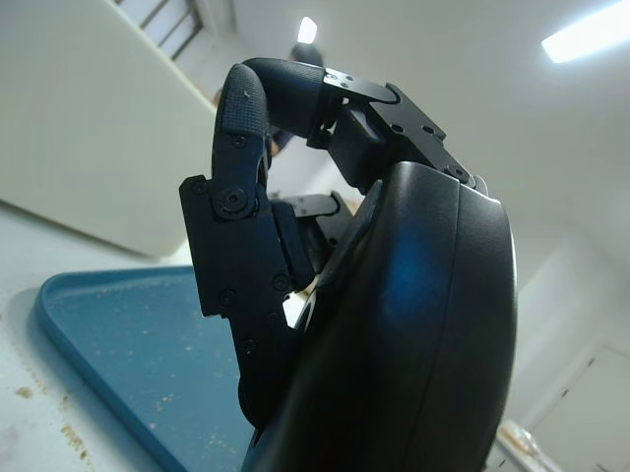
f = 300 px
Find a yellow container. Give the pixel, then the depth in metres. Not visible
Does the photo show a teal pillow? Nope
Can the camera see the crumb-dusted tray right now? Yep
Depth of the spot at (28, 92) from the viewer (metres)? 0.170 m
